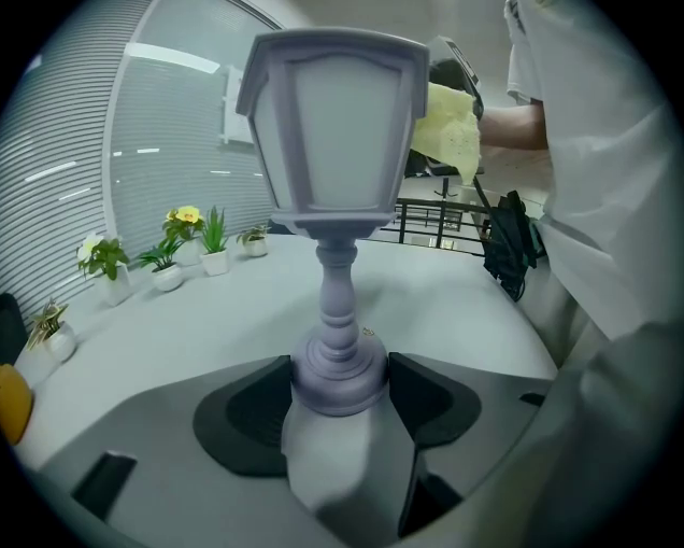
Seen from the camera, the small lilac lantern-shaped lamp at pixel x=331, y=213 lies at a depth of 4.8 cm.
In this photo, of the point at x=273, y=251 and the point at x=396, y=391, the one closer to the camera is the point at x=396, y=391.
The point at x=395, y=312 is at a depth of 18.2 cm.
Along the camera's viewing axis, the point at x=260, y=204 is 89.9 cm out.
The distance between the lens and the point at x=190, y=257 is 33.9 cm.
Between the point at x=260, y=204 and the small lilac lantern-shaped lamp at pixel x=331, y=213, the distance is 107.2 cm.
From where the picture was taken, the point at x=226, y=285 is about 24.4 cm away.
